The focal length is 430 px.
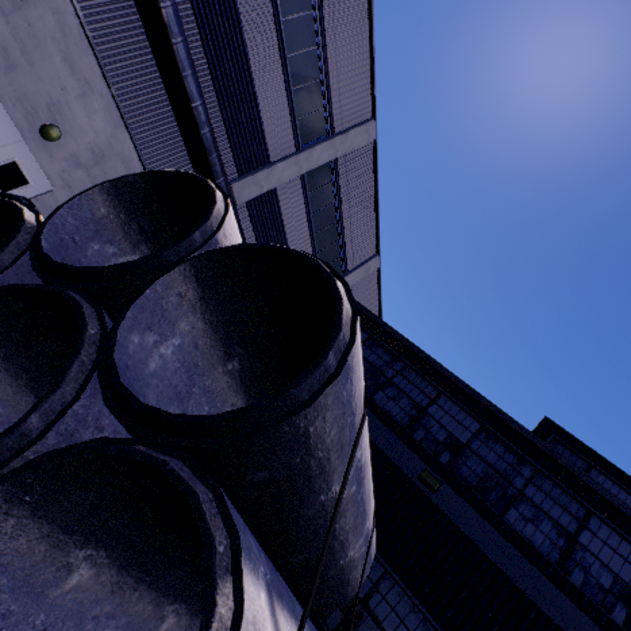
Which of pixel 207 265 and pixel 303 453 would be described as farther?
pixel 207 265

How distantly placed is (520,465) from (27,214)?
10119 mm

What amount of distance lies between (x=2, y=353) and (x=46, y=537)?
6.90 feet

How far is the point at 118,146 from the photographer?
1308 centimetres

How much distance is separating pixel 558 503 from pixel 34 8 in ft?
53.4

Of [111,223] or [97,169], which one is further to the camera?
[97,169]

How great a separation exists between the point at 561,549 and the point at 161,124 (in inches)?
592

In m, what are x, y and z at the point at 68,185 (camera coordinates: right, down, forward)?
(-7.10, -3.82, 12.92)

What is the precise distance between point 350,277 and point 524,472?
1553 cm

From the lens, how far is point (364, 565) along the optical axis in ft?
20.4

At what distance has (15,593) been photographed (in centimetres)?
341

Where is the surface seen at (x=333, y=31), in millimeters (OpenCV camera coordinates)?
(656, -10552, 15035)

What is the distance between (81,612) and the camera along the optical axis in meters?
4.08

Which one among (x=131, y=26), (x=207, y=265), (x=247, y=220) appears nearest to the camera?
(x=207, y=265)

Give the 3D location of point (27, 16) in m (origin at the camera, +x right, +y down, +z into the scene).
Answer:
(-6.79, -7.11, 10.23)

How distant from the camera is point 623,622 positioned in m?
7.73

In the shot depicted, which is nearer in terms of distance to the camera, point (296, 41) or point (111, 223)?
point (111, 223)

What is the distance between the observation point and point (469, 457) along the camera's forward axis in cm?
996

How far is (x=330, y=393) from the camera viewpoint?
3.23 m

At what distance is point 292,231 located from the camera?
19.4 metres

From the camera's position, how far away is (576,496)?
9008 millimetres

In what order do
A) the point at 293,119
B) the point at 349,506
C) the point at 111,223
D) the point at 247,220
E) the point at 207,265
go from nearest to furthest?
the point at 207,265 → the point at 349,506 → the point at 111,223 → the point at 293,119 → the point at 247,220

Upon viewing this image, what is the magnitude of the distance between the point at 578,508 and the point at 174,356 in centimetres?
891
